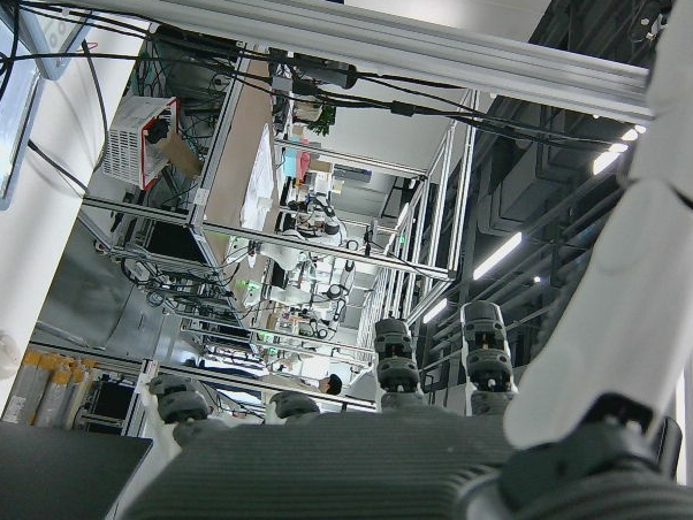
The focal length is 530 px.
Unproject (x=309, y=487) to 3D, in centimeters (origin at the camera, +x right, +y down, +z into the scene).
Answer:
(-0.7, 4.2, 9.7)

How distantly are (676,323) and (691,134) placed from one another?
0.037m

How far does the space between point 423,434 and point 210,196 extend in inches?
91.74

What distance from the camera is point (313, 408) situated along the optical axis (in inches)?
8.27

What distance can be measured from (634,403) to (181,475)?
0.270ft

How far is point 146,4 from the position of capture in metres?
0.614

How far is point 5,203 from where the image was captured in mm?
929

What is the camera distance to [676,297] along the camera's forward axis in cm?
9.1

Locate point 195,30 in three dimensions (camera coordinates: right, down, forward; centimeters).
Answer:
(-17.9, -27.1, 63.4)

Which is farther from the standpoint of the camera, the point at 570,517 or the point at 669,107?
the point at 669,107

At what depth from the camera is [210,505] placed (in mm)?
94

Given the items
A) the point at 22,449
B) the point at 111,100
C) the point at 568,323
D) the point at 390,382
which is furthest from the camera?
the point at 111,100

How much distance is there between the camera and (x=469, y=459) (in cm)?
11.0

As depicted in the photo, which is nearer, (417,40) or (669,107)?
(669,107)

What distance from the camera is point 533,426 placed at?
100mm

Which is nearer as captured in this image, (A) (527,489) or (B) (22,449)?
(A) (527,489)

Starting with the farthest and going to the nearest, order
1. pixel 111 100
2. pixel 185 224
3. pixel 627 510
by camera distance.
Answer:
pixel 185 224 > pixel 111 100 > pixel 627 510

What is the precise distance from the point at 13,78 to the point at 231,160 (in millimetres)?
1725

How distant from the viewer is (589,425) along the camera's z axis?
91 millimetres

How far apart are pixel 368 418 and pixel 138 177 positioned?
2.708m

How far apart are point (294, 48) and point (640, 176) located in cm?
59.1

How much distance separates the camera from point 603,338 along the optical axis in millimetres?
94

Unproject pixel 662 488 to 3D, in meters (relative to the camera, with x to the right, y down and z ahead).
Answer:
(0.048, 0.035, 0.081)
